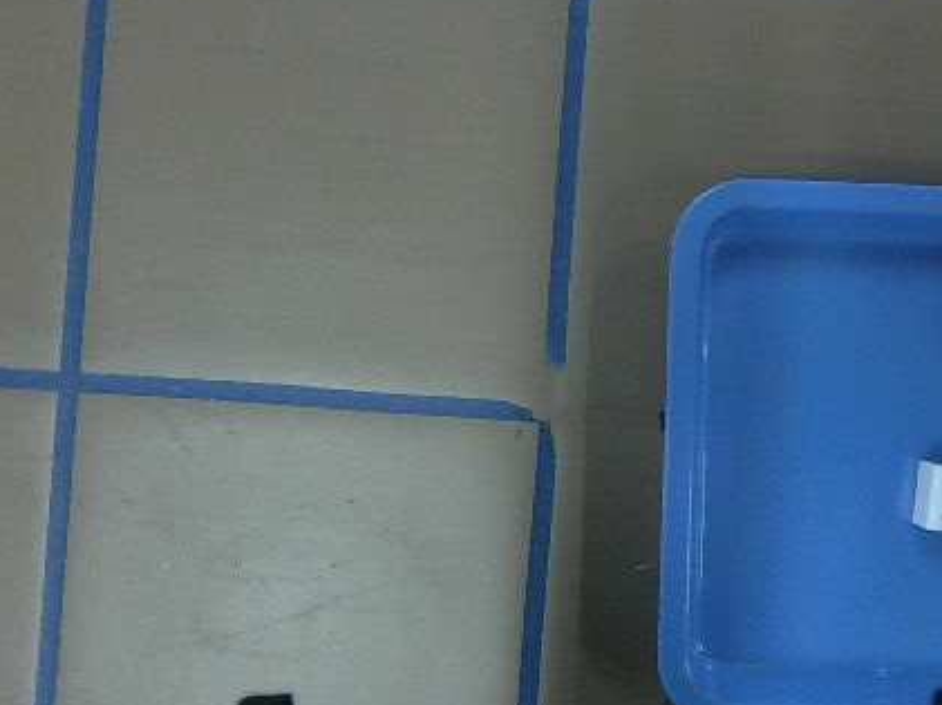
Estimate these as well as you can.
### how far till the fingertips are even with the blue tray at pixel (x=869, y=327)
~14.8 inches

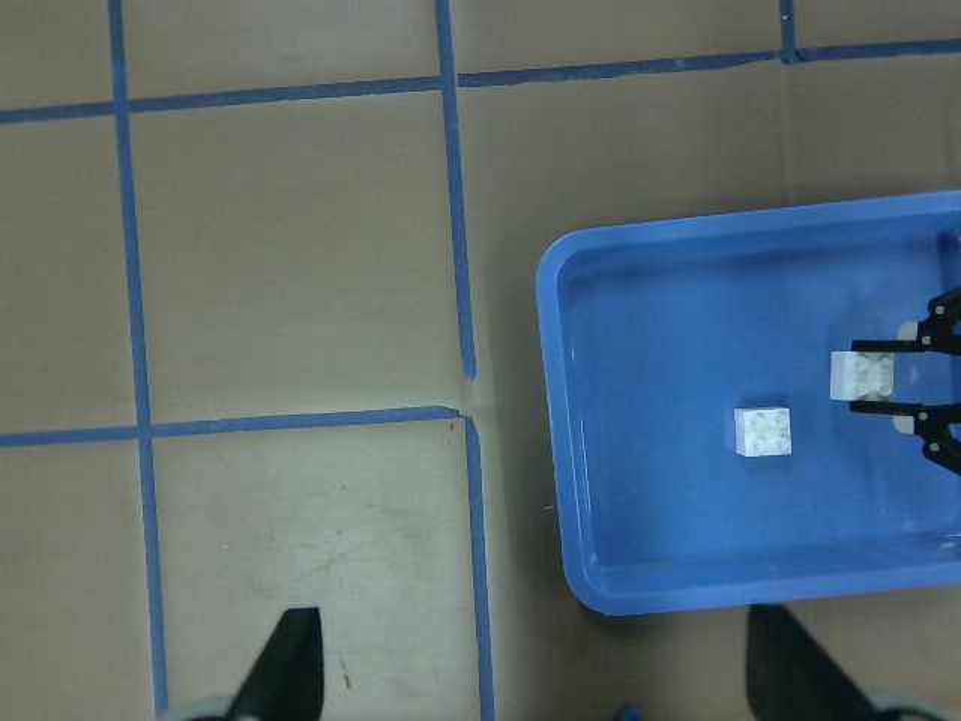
### how far till the fingertips are even with the blue tray at pixel (x=679, y=323)
~13.9 inches

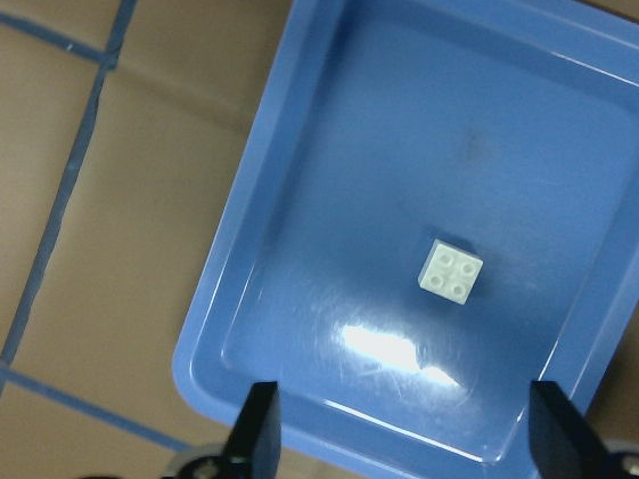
### how far till the fingertips are even with the blue tray at pixel (x=453, y=103)
~8.7 inches

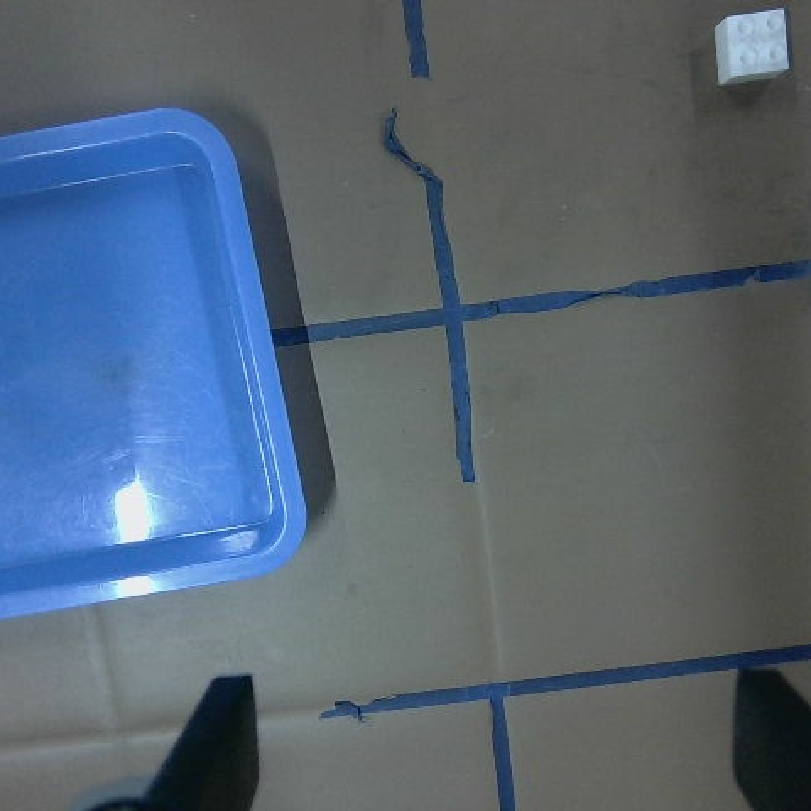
### how far till the fingertips are even with the blue tray at pixel (x=88, y=431)
~12.5 inches

